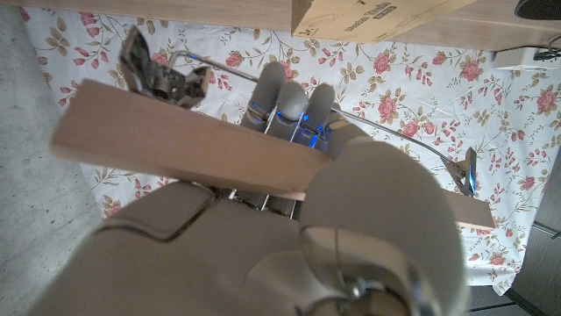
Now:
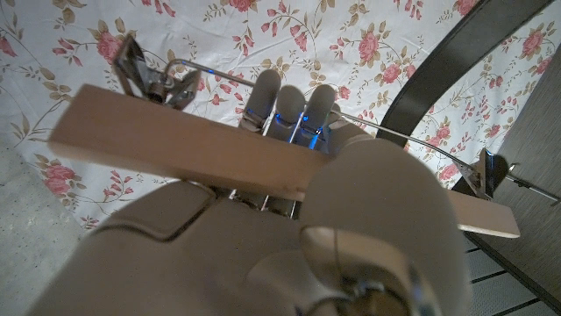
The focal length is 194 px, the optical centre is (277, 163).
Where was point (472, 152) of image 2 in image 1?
[511, 205]
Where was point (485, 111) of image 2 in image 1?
[514, 163]
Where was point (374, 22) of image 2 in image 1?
[390, 89]
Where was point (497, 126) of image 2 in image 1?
[532, 178]
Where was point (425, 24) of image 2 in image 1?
[436, 88]
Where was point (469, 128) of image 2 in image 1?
[500, 180]
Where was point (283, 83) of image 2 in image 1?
hidden
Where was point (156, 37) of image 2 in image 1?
[215, 104]
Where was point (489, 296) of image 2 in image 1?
out of view
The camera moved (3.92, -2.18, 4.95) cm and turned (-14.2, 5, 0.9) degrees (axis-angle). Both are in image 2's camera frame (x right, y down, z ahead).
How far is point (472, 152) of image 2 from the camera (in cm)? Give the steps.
Match in image 1: (511, 205)
Lens distortion: small
With the camera's turn undone = (511, 205) rotated by (14.2, -5, -0.9) degrees = (470, 152)
Parallax in x = 470 − 472 = -2 px, too small to triangulate
Estimated depth ≈ 77.6 cm
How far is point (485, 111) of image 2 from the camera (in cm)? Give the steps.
Match in image 1: (514, 163)
Lens distortion: small
With the camera's turn undone = (514, 163) rotated by (14.2, -5, -0.9) degrees = (482, 113)
Parallax in x = 482 − 485 = -3 px, too small to triangulate
Estimated depth ≈ 68.9 cm
